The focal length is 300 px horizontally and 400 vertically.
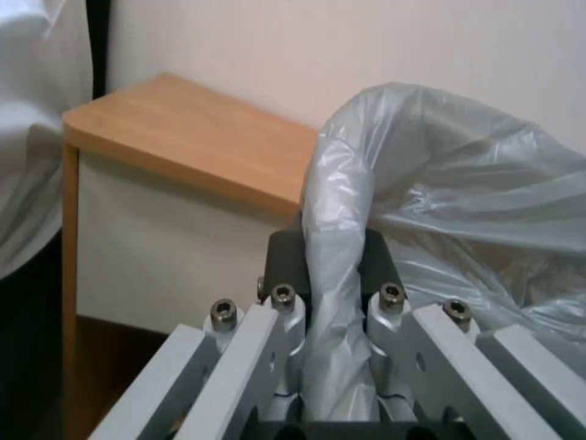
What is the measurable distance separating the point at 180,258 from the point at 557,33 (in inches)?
29.89

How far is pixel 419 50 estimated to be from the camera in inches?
22.43

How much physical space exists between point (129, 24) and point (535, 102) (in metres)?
0.803

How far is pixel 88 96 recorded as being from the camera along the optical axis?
1.425ft

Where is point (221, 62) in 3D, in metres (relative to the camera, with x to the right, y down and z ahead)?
(-0.131, -0.218, 0.548)

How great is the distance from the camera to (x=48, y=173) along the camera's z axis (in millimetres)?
315

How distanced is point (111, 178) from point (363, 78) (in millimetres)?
470

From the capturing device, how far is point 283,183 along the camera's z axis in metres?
0.290

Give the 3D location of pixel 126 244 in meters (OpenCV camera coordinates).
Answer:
(-0.156, 0.017, 0.278)

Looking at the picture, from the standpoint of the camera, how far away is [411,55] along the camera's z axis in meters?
0.571

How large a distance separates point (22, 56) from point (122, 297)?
20.2cm

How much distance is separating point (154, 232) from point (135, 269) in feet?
0.129

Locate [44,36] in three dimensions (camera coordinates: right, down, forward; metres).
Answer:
(-0.259, -0.143, 0.307)

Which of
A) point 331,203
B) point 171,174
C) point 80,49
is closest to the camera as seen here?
point 331,203

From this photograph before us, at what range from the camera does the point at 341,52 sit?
1.835 feet

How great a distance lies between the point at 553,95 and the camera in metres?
0.616

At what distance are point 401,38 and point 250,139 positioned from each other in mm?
370

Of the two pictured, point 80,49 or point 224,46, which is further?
point 224,46

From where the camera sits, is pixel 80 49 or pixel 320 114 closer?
pixel 80 49

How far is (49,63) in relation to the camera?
319 mm

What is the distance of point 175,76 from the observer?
20.04 inches

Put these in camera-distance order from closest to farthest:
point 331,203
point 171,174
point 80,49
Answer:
point 331,203
point 171,174
point 80,49

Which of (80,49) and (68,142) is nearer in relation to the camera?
(68,142)
